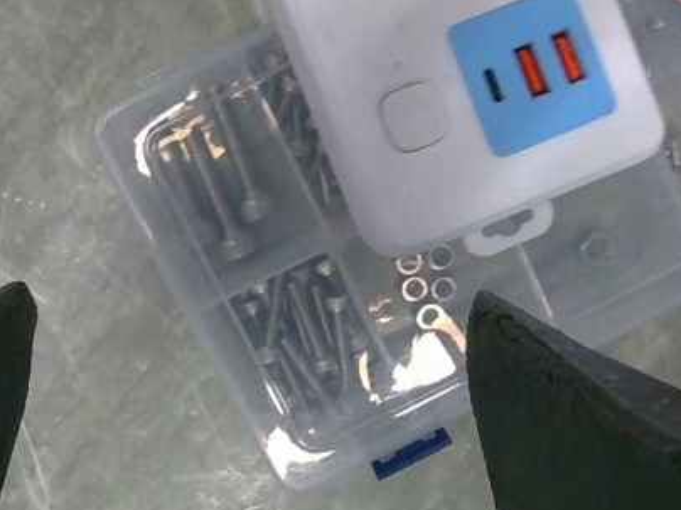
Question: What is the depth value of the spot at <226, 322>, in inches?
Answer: Somewhere near 10.3 inches.

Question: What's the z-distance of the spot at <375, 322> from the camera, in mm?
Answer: Depth: 269 millimetres.

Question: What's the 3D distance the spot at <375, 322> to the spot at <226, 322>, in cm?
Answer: I get 5.4 centimetres.

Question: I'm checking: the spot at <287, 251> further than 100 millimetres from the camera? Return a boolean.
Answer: True

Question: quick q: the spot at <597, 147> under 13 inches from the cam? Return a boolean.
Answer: True

